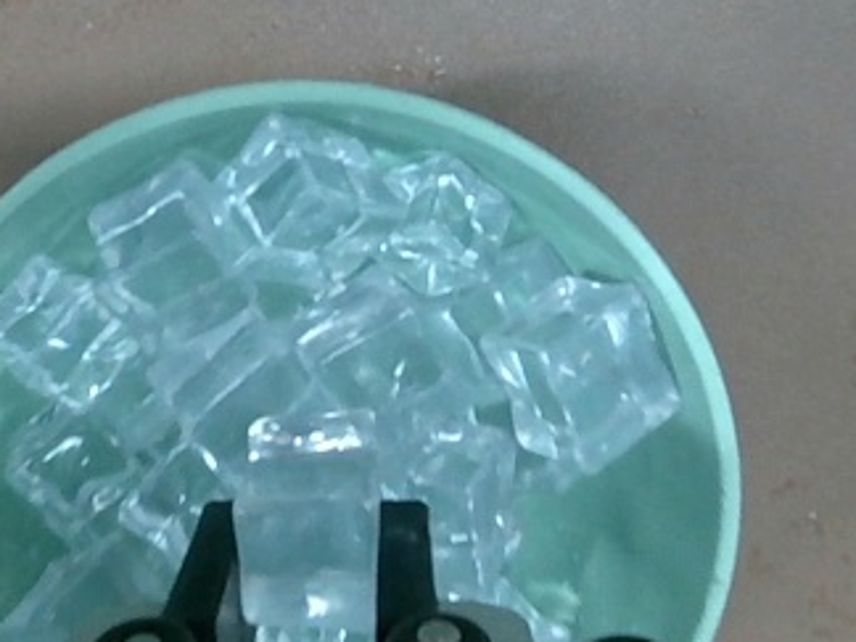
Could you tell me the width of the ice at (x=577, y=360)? Side to side, the width of the ice at (x=577, y=360) is about 2.5 centimeters.
